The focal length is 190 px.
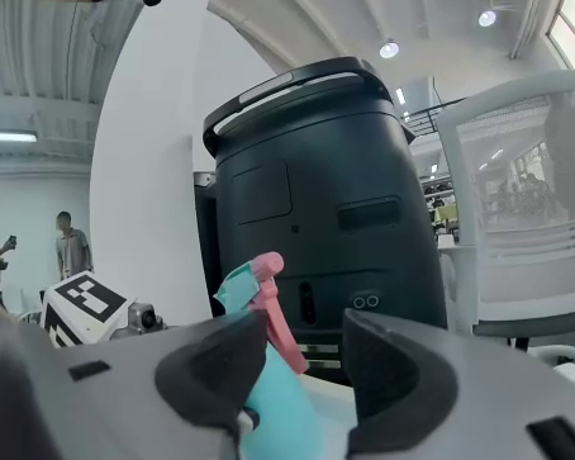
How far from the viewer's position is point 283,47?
3574 mm

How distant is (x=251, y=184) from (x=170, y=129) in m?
0.27

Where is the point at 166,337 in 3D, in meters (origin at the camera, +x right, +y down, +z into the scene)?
(-0.041, 0.036, 0.055)

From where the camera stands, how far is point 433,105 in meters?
3.82

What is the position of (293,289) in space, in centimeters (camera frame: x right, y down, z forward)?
(1.1, 12.4, 39.1)

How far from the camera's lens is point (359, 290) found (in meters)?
0.34

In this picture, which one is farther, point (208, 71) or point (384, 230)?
point (208, 71)

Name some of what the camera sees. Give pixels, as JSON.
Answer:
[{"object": "pink trigger", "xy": [274, 317]}]

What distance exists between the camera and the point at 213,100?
1.59 meters

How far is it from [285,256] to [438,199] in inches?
189.68

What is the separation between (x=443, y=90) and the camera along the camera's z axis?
3.31 metres

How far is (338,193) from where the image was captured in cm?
34.9

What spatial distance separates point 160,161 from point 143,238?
0.600 ft

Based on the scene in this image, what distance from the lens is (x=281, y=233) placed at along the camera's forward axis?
0.40 m

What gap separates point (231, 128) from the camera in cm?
46.7

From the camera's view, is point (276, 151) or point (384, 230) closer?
point (384, 230)

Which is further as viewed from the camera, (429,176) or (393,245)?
(429,176)

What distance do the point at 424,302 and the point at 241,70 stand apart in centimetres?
280.6
